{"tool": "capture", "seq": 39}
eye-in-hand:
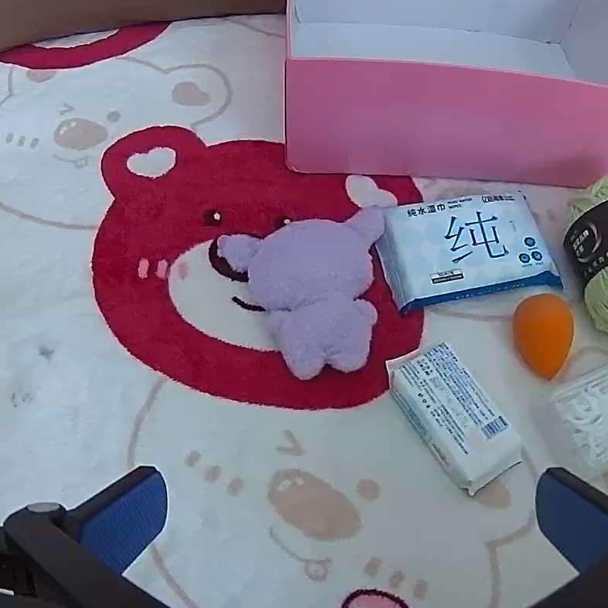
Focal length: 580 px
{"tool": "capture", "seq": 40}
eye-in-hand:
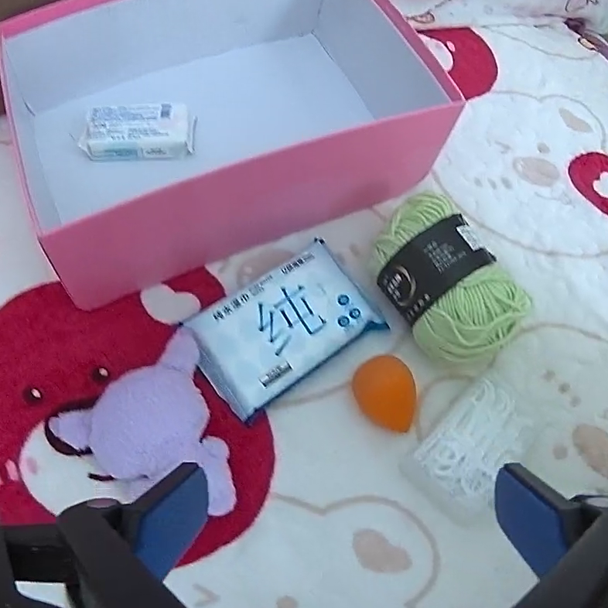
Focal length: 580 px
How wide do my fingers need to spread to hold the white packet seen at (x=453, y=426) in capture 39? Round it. about 5 centimetres
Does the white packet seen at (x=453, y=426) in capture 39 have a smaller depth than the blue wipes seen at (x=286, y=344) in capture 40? yes
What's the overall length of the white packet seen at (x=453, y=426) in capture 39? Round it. about 9 centimetres
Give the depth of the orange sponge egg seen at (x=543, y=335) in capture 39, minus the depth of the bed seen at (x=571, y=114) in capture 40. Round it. -19 centimetres
